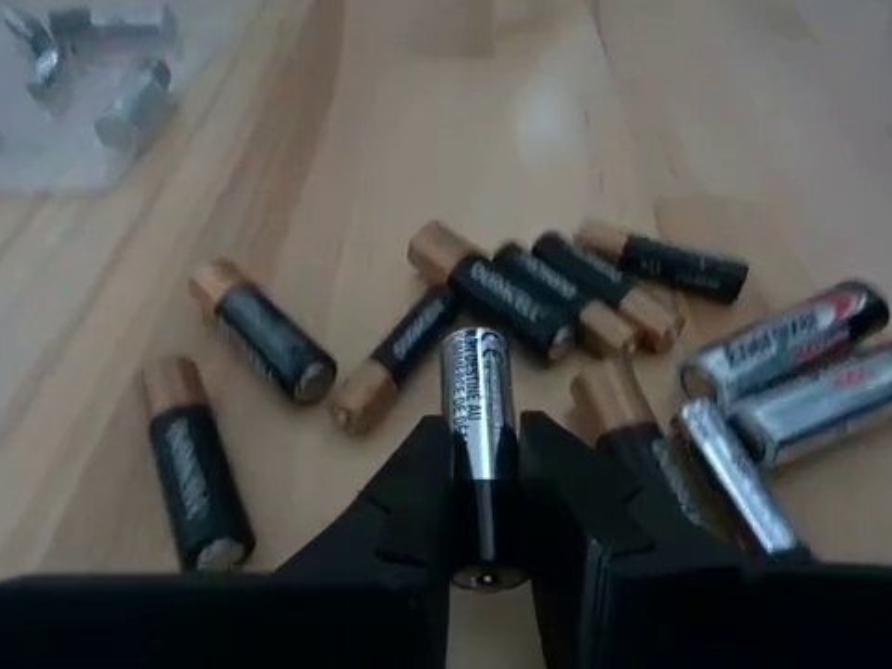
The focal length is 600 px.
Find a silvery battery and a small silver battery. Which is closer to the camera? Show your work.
Silvery battery: pixel (131, 121), depth ≈ 21.5 cm
Small silver battery: pixel (824, 407), depth ≈ 11.5 cm
Depths: 11.5 < 21.5
Closer: small silver battery
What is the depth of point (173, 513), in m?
0.11
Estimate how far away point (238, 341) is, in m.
0.14
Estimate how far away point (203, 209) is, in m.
0.19
